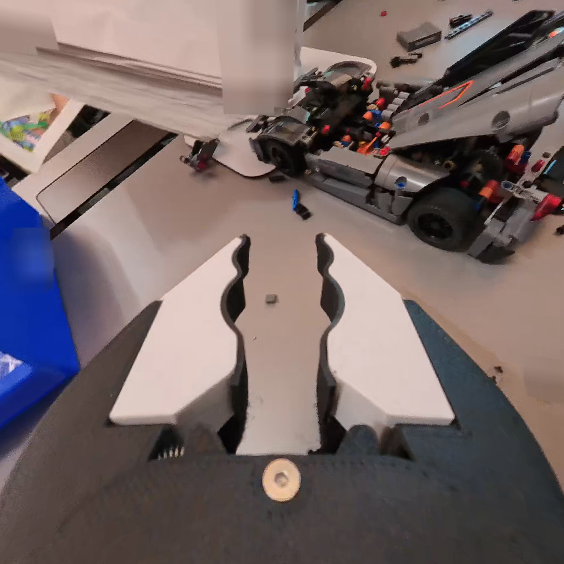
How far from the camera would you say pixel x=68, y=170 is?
44.1 centimeters

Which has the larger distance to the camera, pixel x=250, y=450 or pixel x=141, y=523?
pixel x=250, y=450

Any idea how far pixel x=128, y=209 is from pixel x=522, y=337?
39.7 centimeters

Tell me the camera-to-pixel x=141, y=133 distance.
43.6 centimeters

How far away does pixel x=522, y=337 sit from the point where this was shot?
19.7 centimeters

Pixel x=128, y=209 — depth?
36.2 centimeters

